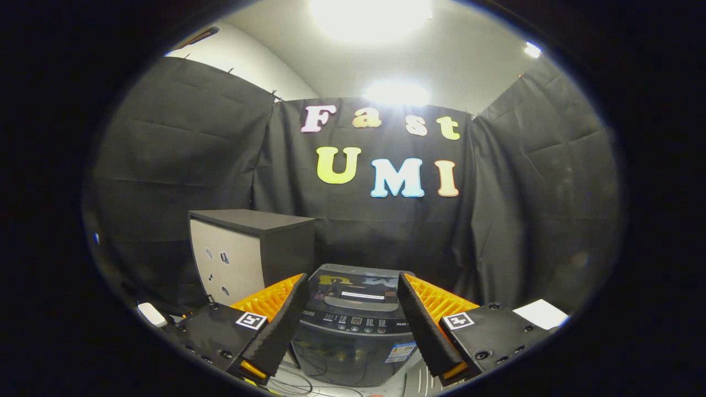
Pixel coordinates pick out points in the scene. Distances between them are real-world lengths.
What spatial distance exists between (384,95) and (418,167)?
2179 mm

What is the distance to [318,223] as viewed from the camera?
1213 mm

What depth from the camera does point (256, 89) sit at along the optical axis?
1.030 metres

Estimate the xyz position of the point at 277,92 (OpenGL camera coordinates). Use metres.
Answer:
(-0.856, 1.390, -1.413)

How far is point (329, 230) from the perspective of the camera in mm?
1196

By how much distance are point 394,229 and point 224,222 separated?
0.969 meters

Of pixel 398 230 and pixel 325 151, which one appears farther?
pixel 325 151

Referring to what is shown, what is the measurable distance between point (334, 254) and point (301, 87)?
8.472 ft

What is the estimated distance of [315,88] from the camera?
234.6 cm

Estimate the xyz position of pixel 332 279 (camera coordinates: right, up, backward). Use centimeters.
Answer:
(-8.9, -29.0, -57.5)

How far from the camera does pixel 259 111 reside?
112.2 centimetres

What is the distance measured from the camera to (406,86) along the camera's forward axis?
212.3 cm

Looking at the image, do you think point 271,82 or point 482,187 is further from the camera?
point 271,82

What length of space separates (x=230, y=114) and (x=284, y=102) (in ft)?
1.805

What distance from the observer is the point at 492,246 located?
31.64 inches

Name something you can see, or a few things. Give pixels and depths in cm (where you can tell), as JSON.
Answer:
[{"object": "washing machine", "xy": [353, 326], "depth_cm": 32.0}, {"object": "white sheet", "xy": [543, 313]}, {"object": "dark cabinet", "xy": [247, 250], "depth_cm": 36.7}]

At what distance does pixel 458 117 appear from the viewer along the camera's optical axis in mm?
1265
